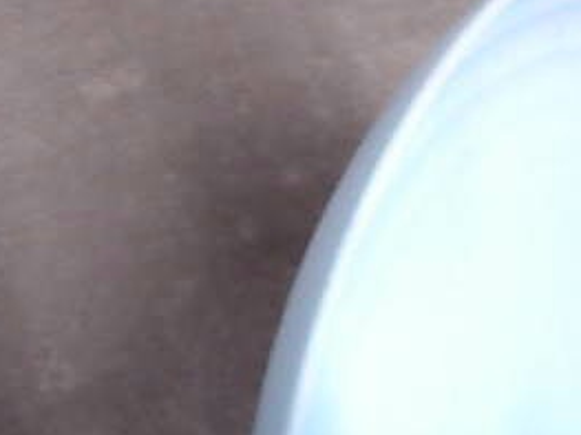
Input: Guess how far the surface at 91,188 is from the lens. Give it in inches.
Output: 16.9 inches.
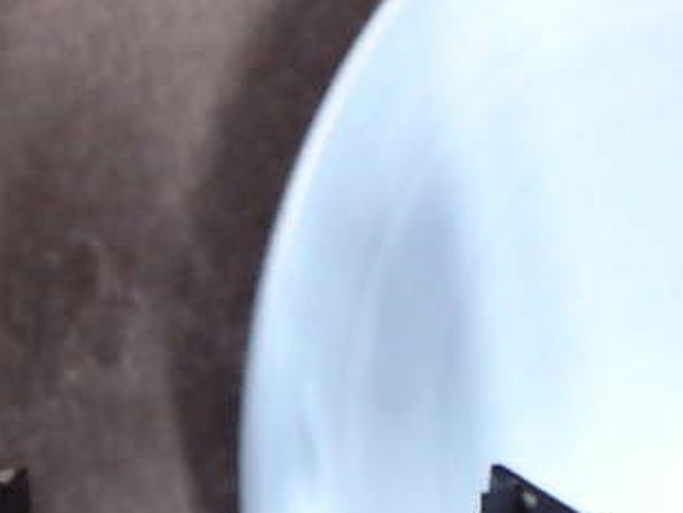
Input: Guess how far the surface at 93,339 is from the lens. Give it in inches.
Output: 5.6 inches.
